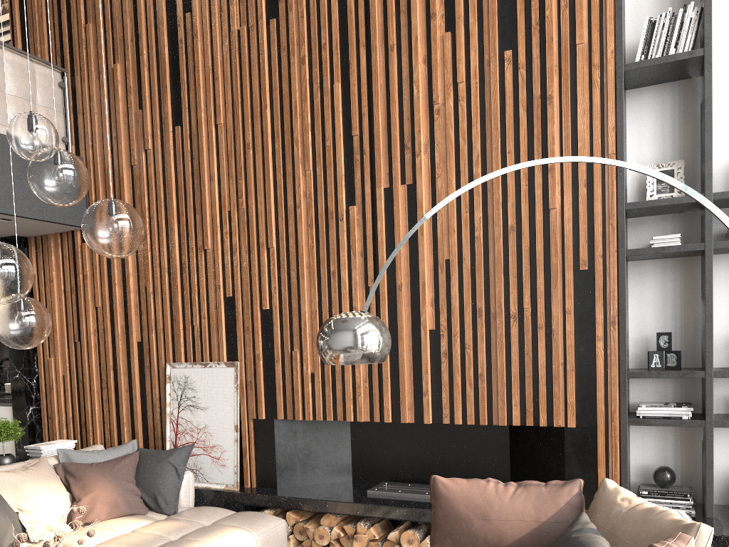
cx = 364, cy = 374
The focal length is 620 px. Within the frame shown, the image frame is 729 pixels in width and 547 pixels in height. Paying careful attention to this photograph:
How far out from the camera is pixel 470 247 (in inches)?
159

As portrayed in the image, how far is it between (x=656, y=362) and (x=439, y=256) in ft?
4.99

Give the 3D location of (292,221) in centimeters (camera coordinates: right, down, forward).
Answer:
(-53, -113, 457)

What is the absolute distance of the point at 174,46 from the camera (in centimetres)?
493

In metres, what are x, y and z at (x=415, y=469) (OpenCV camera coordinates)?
(0.39, 0.73, 4.79)

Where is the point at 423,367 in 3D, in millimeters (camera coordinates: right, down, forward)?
(399, -48, 4188)

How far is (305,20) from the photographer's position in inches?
174

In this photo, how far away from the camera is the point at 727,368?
12.4 feet

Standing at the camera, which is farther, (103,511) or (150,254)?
(150,254)

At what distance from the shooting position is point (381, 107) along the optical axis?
4.23m

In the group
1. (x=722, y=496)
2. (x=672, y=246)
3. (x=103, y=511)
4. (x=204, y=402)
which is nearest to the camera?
(x=672, y=246)

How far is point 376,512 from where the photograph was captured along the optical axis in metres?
4.26

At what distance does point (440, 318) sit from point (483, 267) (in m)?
0.43

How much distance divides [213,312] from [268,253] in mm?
668

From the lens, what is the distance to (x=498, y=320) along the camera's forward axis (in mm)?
3961

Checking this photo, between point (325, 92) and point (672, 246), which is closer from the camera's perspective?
point (672, 246)

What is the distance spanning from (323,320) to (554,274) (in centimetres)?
163

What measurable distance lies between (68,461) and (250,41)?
3384mm

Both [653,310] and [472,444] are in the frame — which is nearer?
[653,310]

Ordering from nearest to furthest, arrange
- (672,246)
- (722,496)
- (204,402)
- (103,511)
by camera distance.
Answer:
(672,246) < (722,496) < (103,511) < (204,402)

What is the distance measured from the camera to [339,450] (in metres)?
4.99

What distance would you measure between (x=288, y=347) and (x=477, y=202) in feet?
5.61

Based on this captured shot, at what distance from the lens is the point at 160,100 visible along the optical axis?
16.5 ft
